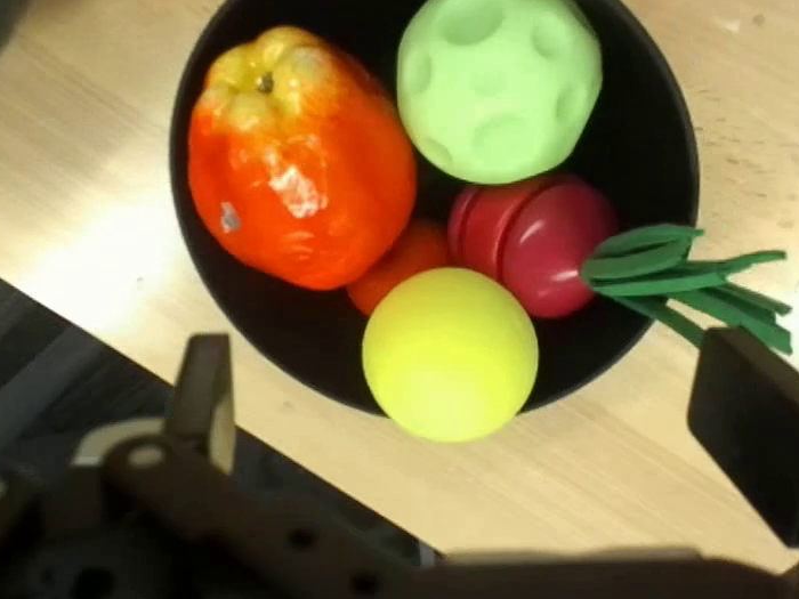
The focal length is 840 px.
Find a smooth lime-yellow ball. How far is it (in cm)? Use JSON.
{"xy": [452, 355], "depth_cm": 27.1}
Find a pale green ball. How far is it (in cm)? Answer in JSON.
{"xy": [498, 49], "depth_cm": 24.4}
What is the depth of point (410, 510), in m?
0.41
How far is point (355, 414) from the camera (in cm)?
40.0
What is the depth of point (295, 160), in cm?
26.4
